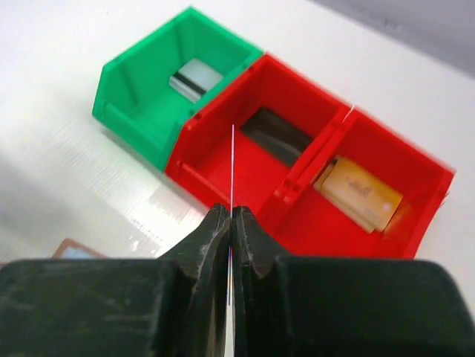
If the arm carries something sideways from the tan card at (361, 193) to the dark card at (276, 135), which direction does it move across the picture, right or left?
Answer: Left.
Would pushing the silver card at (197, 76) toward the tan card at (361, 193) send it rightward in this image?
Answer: Yes.
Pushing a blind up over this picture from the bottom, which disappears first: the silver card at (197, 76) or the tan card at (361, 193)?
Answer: The tan card.
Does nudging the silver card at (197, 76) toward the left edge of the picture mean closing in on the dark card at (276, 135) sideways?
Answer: No.
